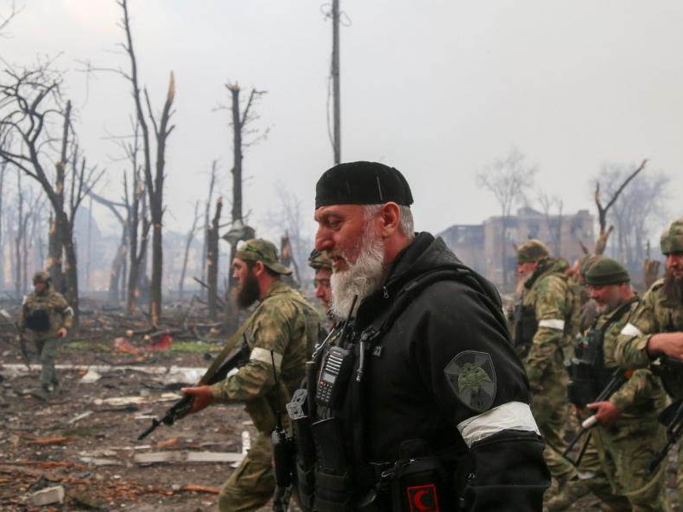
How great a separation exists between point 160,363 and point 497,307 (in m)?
13.6

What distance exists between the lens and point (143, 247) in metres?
26.2

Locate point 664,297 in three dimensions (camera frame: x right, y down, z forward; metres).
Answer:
(2.12, 0.27, 4.05)

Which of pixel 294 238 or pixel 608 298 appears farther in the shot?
pixel 294 238

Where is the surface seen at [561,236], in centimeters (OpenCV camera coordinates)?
(2154, -191, 6068)

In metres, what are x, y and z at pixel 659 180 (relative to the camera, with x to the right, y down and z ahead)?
(33.72, -7.97, 65.40)

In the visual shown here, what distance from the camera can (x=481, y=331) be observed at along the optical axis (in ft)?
5.70

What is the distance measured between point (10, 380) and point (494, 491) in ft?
39.9

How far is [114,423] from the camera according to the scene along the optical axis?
882cm

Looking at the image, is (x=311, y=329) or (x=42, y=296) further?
(x=42, y=296)

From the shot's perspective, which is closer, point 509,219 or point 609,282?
point 609,282

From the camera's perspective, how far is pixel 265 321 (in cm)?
424

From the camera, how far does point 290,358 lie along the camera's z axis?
4.33m

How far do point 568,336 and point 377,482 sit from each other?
4.80m

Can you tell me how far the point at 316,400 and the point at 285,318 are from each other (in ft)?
7.28

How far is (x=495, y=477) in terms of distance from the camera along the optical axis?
1576 mm

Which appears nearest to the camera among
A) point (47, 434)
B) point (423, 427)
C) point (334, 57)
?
point (423, 427)

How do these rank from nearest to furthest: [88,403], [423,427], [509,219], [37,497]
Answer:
[423,427]
[37,497]
[88,403]
[509,219]

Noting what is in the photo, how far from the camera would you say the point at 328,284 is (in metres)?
6.27

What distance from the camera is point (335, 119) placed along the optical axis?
14.2 m

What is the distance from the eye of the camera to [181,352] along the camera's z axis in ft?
52.8

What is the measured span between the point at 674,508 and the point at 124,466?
5.35 m

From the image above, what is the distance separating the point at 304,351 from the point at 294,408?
2180 mm
